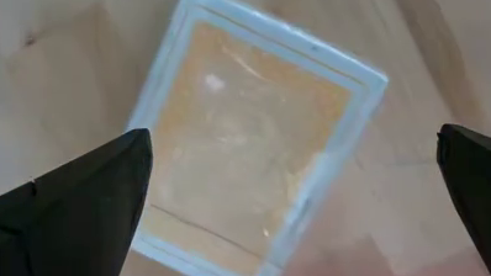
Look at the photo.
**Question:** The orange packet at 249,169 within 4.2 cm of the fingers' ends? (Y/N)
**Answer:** N

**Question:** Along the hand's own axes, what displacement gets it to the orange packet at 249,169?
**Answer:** left by 1.7 cm, then down by 3.3 cm, then forward by 4.0 cm

